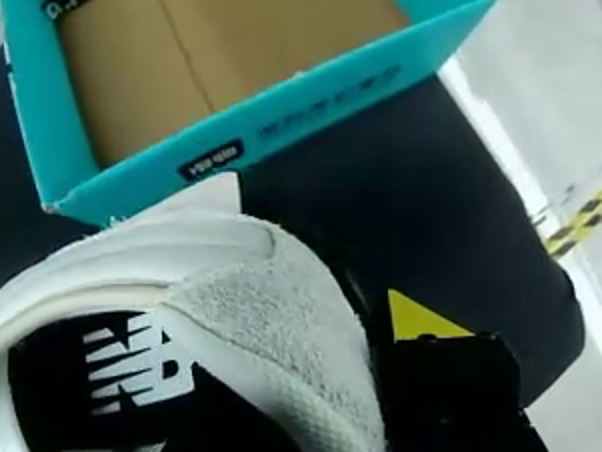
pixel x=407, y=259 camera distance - 0.430 meters
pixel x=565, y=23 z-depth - 1.317 meters
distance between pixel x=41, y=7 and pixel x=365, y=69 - 0.381 meters
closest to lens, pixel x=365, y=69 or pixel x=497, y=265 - Pixel x=365, y=69
